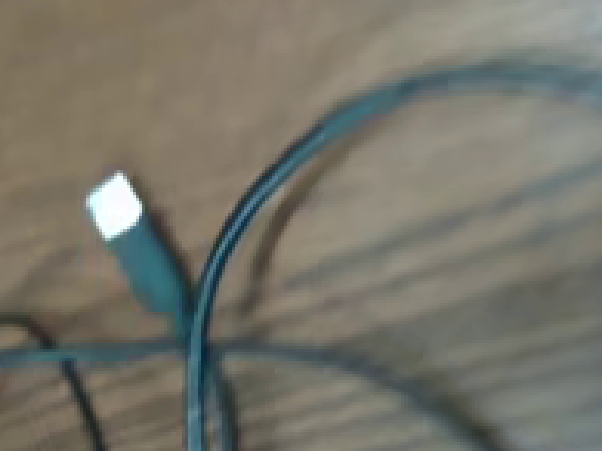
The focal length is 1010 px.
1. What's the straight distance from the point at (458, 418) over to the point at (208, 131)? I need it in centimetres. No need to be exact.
10 centimetres.
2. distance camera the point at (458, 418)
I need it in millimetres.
256 millimetres.
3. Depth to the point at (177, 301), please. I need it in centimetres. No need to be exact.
29 centimetres.
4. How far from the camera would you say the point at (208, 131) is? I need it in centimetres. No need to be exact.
28 centimetres.
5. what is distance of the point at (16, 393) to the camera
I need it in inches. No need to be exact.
13 inches.
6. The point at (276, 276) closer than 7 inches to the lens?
No.
